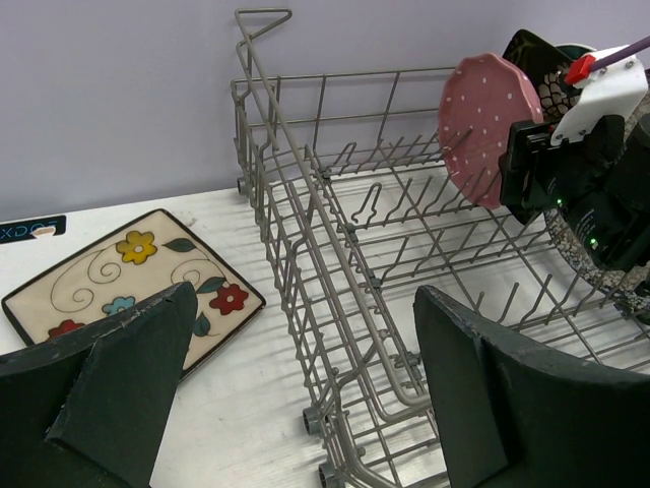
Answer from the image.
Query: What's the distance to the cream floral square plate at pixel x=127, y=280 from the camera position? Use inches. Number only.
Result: 18.7
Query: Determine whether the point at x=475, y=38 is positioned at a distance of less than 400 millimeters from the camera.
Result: No
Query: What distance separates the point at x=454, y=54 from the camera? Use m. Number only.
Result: 0.554
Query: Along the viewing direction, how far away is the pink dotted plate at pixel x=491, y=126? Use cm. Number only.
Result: 51.2
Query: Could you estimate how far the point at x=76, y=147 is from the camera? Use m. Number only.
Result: 0.475
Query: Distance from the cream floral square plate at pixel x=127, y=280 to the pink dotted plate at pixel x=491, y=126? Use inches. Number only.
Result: 19.4
